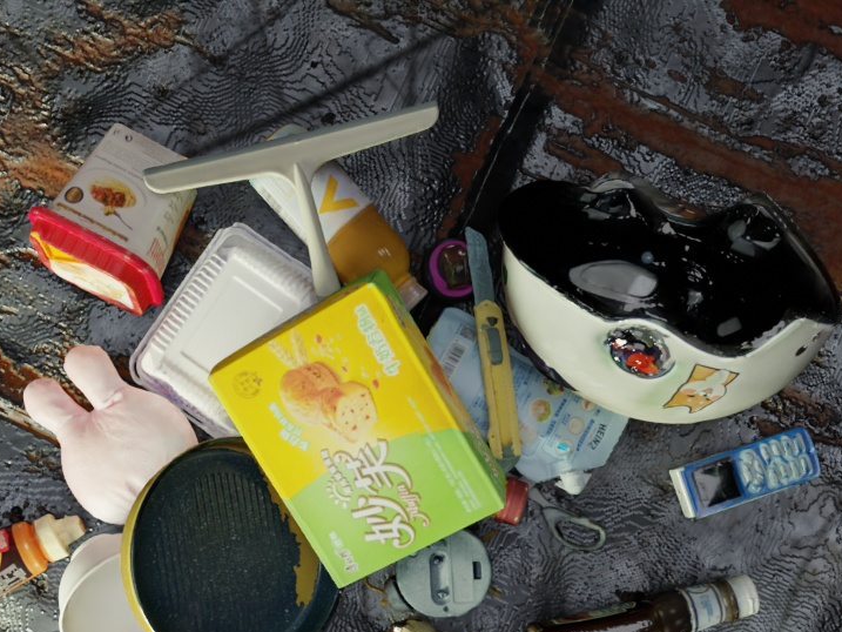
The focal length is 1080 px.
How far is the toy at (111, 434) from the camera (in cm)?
94.1
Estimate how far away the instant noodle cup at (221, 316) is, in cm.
94.1
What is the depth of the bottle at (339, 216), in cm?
93.6
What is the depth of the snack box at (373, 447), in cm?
86.3
